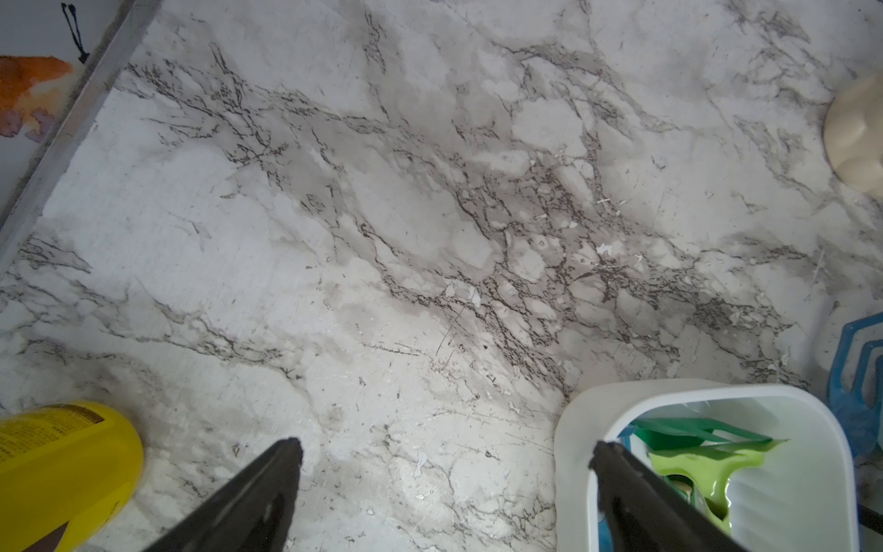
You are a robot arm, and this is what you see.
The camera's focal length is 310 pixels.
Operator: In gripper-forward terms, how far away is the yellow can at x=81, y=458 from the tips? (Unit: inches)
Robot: Around 1.5 inches to go.
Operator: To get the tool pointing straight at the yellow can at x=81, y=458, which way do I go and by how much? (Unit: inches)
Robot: Slide 7.2 inches left and 2.2 inches down.
